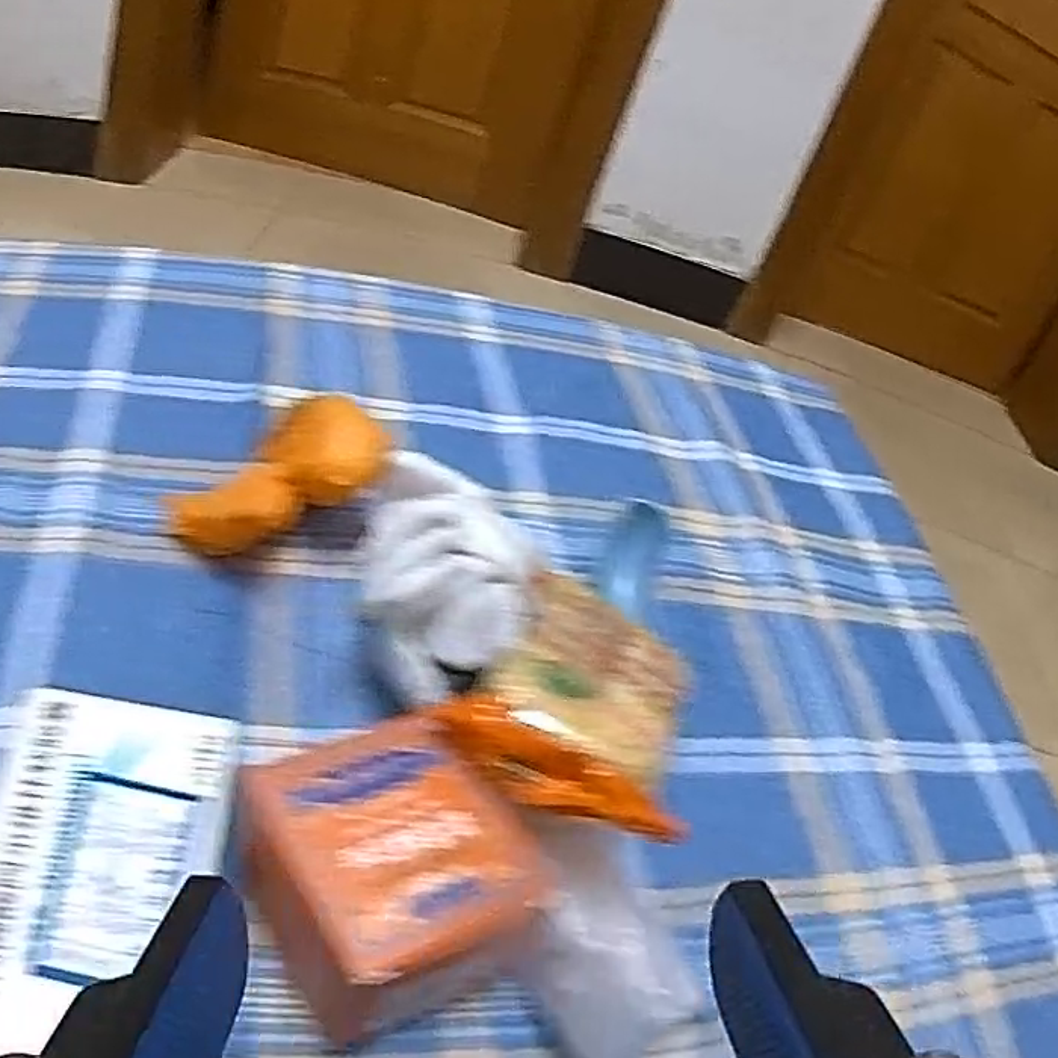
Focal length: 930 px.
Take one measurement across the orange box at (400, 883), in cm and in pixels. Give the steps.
Actual size ≈ 5.4 cm
Edges: (333, 743), (453, 994)
Size in the image = √((453 - 333)² + (994 - 743)²) = 278 px
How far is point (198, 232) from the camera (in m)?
1.53
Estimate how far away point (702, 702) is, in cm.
27.8
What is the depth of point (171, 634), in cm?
23.9
